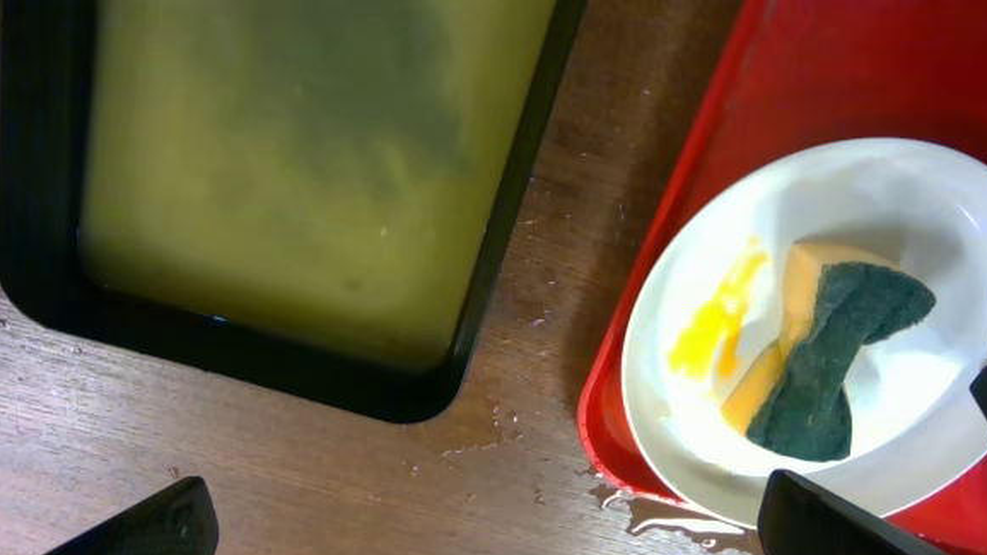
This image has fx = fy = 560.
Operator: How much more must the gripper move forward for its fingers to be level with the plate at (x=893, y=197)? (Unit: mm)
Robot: The plate at (x=893, y=197): 165 millimetres.
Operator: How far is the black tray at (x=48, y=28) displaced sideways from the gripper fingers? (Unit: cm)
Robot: 16.0 centimetres to the left, roughly.
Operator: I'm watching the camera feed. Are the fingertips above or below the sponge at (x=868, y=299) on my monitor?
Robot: In the image, the fingertips are below the sponge at (x=868, y=299).
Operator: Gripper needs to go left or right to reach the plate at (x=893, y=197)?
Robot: Right.
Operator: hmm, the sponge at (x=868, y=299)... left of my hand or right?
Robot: I'd say right.
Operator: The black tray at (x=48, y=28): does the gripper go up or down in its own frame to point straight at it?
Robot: Shift up.
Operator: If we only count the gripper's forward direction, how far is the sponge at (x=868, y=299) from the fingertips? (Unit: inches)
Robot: About 5.1 inches.
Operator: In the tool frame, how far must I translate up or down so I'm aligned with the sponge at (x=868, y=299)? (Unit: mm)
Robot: It's 22 millimetres down in the gripper's frame.
